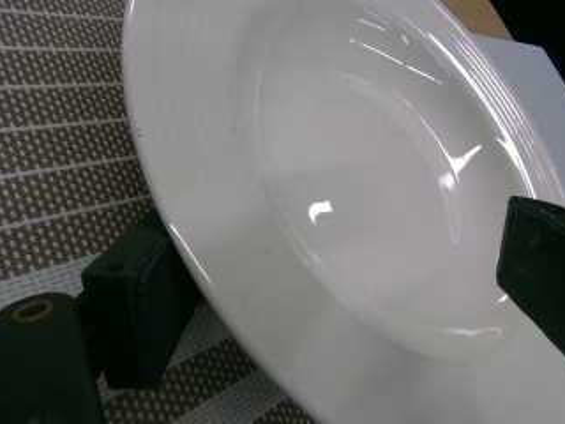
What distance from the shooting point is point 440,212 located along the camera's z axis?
0.583 feet

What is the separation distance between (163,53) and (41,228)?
0.171 feet

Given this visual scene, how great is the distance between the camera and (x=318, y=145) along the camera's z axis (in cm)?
15.2

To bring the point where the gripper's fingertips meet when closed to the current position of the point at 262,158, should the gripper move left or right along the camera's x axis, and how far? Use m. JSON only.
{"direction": "left", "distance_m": 0.026}

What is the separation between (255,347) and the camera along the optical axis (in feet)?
0.248

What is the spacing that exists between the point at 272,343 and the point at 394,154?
0.411 feet

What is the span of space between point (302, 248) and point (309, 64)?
8.0 centimetres

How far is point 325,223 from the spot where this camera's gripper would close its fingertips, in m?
0.030

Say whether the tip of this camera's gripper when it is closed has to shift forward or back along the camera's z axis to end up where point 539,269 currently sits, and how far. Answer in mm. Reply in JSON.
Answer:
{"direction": "back", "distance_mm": 30}

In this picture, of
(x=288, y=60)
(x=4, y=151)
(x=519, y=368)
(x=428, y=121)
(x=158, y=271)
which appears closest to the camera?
(x=158, y=271)

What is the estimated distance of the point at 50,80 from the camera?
0.377 feet

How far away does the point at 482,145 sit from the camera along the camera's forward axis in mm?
193

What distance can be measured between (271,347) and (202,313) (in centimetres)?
3.7

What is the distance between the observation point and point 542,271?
0.259 feet

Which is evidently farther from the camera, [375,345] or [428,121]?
[428,121]

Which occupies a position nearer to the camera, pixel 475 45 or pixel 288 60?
pixel 288 60

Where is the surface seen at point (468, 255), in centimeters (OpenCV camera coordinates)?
(8.6, 2.0, 16.9)

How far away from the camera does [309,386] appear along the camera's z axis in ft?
0.258

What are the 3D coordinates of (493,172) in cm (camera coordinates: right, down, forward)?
(10.9, -2.1, 18.9)

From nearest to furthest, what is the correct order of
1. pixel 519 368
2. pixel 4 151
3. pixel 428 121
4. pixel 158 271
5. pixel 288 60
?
pixel 158 271 < pixel 4 151 < pixel 519 368 < pixel 288 60 < pixel 428 121

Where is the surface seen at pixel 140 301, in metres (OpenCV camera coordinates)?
(-0.023, 0.015, 0.065)

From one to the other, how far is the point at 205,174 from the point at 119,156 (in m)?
0.041

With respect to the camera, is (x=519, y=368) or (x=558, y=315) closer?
(x=558, y=315)

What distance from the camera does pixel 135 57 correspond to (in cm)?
8.7

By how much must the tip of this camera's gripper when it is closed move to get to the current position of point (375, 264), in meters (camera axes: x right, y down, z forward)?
(0.017, 0.018, 0.035)

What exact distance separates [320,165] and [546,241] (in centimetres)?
8.6

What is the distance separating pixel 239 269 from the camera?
0.083 meters
